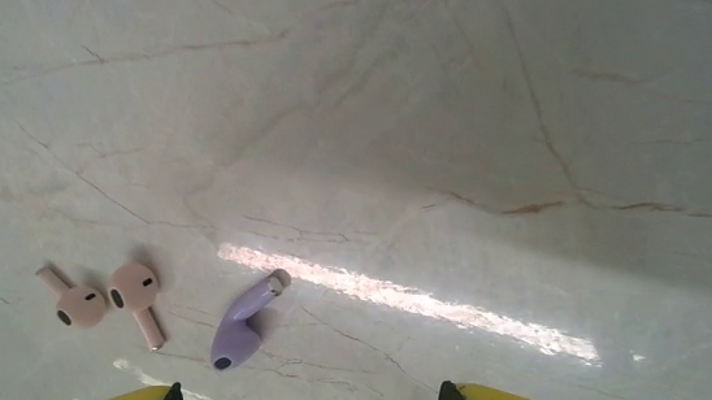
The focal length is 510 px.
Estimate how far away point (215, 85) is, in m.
0.139
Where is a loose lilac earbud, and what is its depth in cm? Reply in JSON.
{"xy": [241, 326], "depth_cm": 15.4}
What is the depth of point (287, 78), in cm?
13.1
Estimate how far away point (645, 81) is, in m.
0.102
